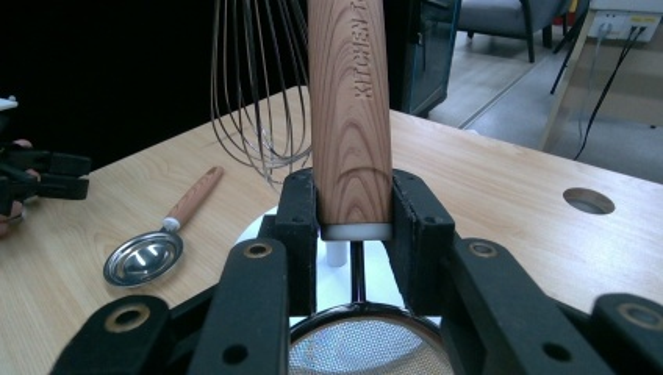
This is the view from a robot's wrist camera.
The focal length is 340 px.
The range from the camera to the surface at <311, 199> is 8.8 centimetres.
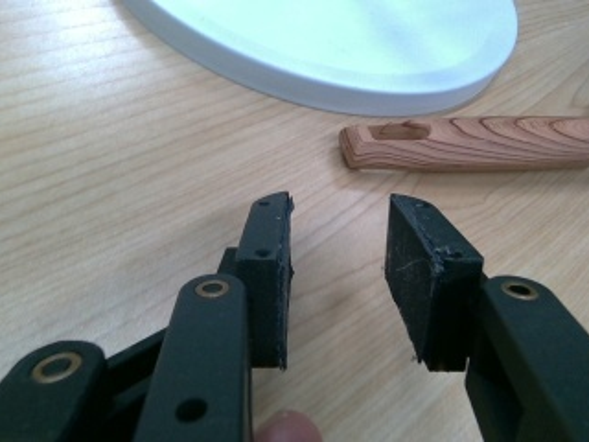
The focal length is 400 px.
The range from the camera to the surface at <420, 389> is 10.7 centimetres.
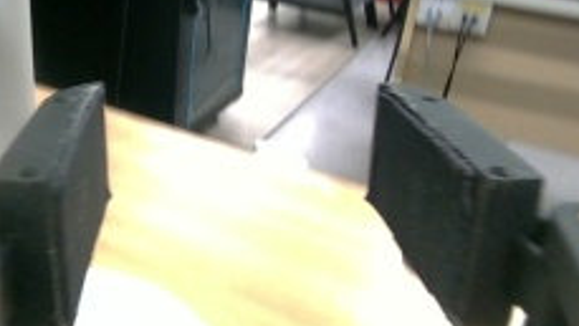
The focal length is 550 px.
The range from the camera to the surface at <216, 238> is 44.0 centimetres.
